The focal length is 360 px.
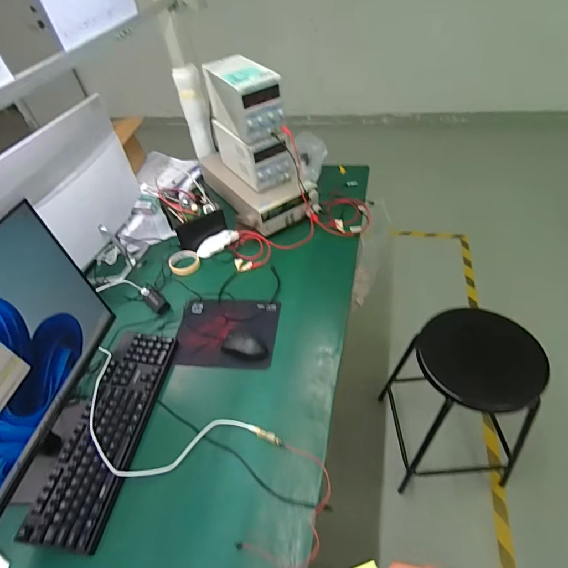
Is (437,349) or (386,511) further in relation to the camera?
(386,511)

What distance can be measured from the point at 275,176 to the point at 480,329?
75.8 cm

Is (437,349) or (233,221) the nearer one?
(437,349)

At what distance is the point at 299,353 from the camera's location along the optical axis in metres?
0.846

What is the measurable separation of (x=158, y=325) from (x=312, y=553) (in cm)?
64.2

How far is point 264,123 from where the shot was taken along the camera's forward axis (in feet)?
3.361

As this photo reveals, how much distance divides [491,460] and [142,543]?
127.4cm

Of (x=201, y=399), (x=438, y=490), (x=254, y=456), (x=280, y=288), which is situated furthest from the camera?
(x=438, y=490)

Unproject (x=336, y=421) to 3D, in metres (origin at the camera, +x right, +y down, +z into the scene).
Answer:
(0.208, 0.538, 1.386)

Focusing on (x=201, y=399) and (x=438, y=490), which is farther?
(x=438, y=490)

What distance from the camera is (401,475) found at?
1311 mm

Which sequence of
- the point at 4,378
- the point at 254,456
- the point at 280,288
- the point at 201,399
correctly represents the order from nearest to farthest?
the point at 4,378 → the point at 254,456 → the point at 201,399 → the point at 280,288

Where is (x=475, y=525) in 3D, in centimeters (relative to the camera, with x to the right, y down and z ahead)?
(62.2, 78.4, 113.0)

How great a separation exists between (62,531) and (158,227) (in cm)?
93.6

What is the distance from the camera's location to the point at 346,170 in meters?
1.428

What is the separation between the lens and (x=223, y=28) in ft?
4.068

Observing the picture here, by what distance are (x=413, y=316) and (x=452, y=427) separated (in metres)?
0.765

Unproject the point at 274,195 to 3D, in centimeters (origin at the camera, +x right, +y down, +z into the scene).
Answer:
(-3.1, -28.8, 118.7)

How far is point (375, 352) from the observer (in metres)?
1.559

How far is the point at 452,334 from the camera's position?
3.388ft

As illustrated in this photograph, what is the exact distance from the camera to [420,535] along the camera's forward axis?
1.183 metres

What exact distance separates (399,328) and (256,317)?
1369mm

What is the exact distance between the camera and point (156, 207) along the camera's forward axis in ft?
4.417
